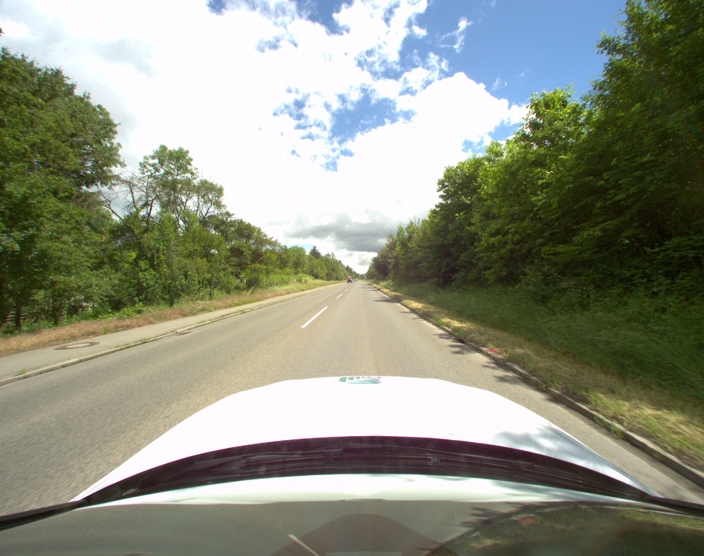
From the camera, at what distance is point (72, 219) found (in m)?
8.14

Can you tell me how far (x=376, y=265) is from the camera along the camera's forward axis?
6502cm

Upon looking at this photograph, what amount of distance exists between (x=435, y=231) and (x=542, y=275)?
8958 millimetres

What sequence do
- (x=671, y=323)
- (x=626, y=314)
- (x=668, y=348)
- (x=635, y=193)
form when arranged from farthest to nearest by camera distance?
1. (x=635, y=193)
2. (x=626, y=314)
3. (x=671, y=323)
4. (x=668, y=348)

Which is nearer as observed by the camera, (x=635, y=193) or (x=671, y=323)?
(x=671, y=323)

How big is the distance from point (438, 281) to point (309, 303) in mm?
9340

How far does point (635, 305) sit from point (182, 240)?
25650mm

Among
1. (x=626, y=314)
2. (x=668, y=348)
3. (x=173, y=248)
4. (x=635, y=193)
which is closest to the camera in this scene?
(x=668, y=348)

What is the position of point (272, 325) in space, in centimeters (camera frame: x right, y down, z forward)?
(-295, 168, 922)

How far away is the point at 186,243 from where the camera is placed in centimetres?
2055

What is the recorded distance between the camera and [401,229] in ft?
111

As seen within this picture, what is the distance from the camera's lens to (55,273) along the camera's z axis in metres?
9.09

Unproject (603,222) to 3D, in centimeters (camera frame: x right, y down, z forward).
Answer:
(628, -135, 671)

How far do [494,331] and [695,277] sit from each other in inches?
170

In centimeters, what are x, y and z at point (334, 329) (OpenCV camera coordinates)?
(-67, 159, 795)

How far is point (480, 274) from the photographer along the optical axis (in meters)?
15.3

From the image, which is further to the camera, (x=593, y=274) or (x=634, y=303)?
(x=593, y=274)

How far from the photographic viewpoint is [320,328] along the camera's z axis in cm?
820

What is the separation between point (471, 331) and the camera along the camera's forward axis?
259 inches

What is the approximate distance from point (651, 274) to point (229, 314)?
15.0 metres

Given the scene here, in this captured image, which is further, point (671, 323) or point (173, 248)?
point (173, 248)

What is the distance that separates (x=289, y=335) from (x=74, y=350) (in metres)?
5.27

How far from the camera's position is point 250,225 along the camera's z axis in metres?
28.2
